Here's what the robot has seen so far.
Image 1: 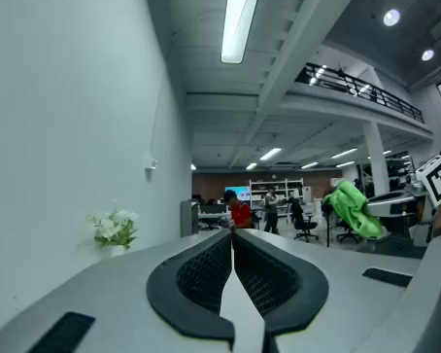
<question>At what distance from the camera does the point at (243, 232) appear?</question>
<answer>0.3 feet or so.</answer>
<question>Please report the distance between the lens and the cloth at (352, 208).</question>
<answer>It's 0.8 feet away.</answer>
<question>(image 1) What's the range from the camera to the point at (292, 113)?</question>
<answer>I'd estimate 7.1 feet.</answer>
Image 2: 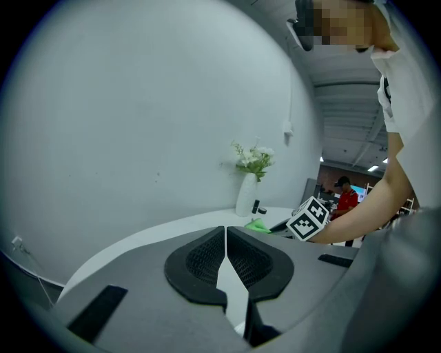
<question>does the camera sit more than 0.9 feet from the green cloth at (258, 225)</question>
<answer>yep</answer>
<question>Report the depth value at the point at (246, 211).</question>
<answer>About 1.6 feet.</answer>
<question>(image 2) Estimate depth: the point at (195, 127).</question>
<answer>About 1.2 feet.</answer>
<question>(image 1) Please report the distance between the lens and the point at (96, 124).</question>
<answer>That's 1.4 feet.</answer>
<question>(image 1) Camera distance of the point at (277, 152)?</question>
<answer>That's 13.2 feet.</answer>
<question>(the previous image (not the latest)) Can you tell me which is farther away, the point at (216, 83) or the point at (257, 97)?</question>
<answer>The point at (257, 97) lies farther out.</answer>
